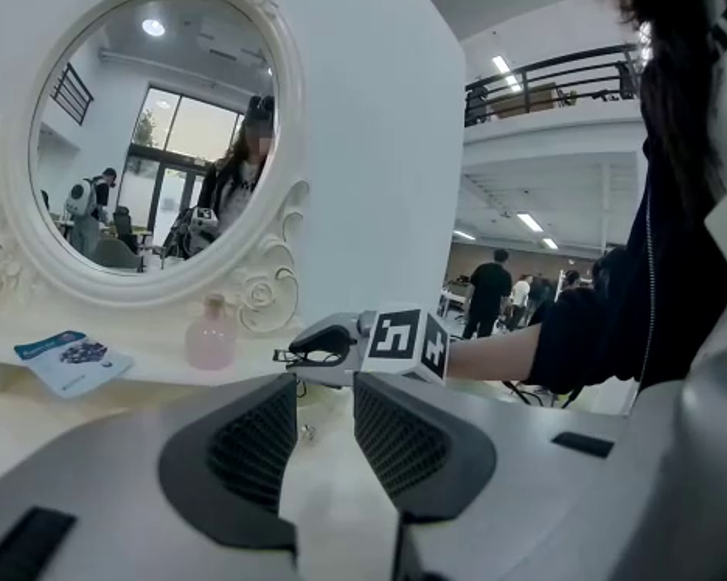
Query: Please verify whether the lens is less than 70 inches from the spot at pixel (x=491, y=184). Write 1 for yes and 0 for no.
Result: 0
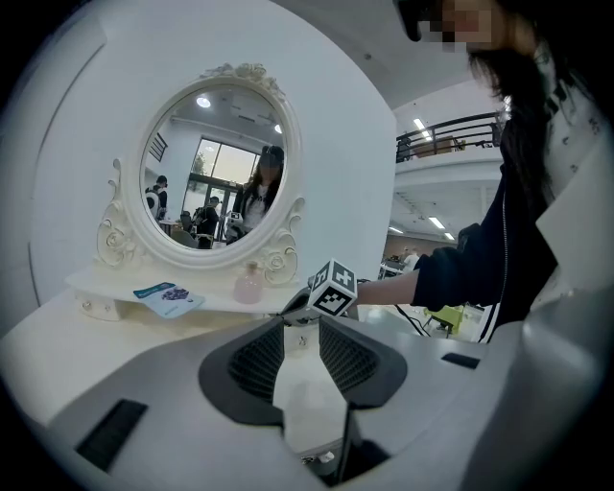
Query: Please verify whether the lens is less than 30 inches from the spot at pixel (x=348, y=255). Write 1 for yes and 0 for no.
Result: 1
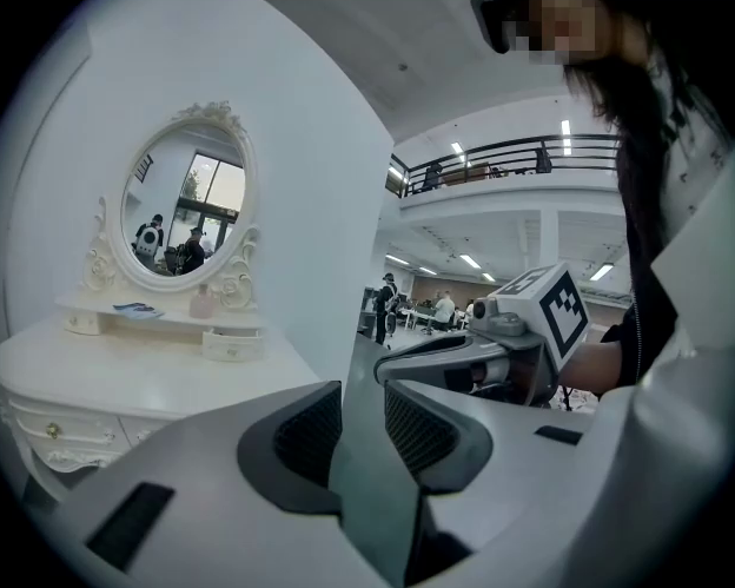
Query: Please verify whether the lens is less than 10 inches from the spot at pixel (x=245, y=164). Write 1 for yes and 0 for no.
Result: 0
